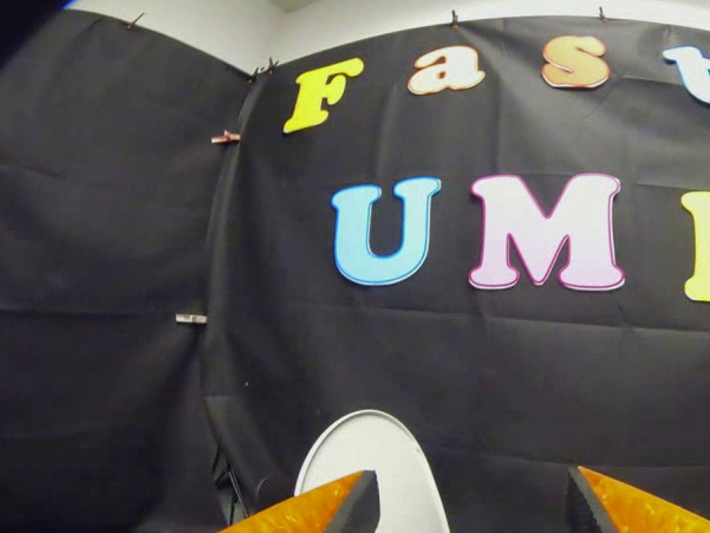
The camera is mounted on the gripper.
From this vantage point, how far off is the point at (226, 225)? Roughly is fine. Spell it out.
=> one hundred forty-two centimetres
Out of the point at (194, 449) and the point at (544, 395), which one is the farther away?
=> the point at (194, 449)
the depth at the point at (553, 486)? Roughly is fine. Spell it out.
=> sixty-seven centimetres
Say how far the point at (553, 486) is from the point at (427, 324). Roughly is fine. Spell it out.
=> fifty-five centimetres
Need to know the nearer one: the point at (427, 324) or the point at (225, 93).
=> the point at (427, 324)
